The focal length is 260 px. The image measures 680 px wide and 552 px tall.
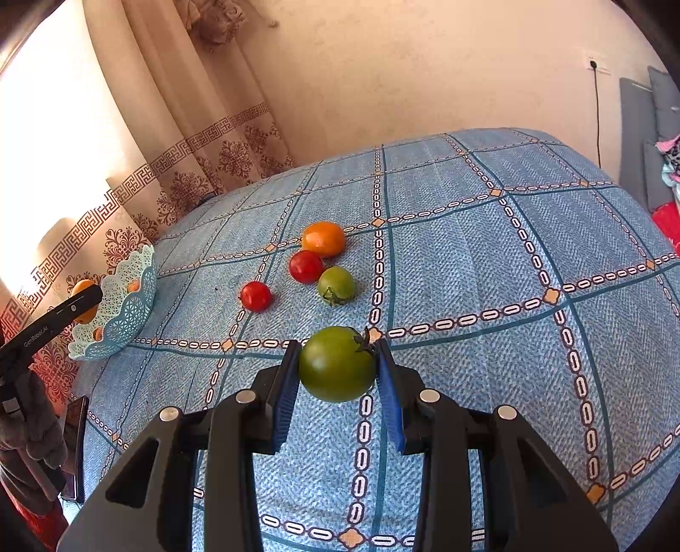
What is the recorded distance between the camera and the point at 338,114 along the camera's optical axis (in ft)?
3.00

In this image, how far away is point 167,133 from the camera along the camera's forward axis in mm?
503

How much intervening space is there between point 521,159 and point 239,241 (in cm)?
38.4

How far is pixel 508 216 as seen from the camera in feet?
0.63

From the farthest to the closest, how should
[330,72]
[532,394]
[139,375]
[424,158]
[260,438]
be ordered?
[330,72]
[424,158]
[139,375]
[532,394]
[260,438]

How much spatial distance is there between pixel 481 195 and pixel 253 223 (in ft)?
0.96

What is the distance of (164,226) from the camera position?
0.54 meters

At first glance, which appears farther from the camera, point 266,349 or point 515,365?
point 266,349

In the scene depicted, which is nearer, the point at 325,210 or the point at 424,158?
the point at 325,210

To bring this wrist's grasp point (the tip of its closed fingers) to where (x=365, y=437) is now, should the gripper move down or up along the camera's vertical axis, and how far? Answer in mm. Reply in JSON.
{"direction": "down", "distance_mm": 50}

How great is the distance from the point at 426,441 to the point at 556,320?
0.13 m

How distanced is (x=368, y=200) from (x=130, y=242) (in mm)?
510

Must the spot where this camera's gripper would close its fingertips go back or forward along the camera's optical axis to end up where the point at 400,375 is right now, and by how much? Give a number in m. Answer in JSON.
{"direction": "back", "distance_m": 0.042}

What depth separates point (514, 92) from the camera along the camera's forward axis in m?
0.65

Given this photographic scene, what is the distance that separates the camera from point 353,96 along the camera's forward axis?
33.36 inches

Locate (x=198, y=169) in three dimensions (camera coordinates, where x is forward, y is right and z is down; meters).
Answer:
(0.602, -0.383, -0.304)

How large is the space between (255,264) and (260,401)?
0.23m

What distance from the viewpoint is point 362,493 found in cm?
10.1

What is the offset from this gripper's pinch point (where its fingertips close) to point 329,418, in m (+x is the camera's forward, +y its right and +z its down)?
(0.010, -0.006, 0.045)

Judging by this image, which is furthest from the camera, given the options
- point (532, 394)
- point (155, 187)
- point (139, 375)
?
point (155, 187)

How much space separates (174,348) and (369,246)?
21.9cm

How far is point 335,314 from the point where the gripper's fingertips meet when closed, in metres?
0.07

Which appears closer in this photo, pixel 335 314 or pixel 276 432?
pixel 276 432

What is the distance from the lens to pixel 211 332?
8.99 inches

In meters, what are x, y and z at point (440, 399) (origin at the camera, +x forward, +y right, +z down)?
(0.072, 0.032, 0.038)

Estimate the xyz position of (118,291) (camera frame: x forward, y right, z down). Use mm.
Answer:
(340, -385, 20)

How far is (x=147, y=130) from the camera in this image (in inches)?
18.10
